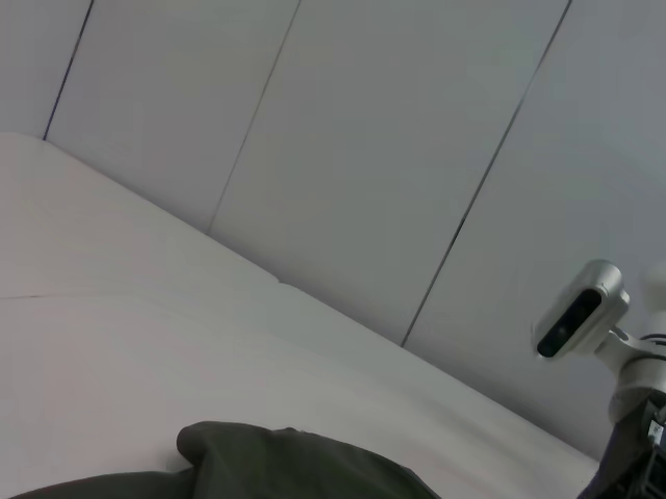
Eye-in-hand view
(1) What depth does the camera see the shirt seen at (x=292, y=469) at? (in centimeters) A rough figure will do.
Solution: 39
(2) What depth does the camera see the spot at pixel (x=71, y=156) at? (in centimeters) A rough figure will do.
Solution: 121
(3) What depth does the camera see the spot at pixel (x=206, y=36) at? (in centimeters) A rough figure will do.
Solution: 110
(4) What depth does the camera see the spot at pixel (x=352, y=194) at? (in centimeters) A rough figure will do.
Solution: 100
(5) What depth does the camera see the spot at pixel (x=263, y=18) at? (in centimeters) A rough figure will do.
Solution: 106
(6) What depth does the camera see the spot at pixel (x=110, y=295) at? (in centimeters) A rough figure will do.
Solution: 65
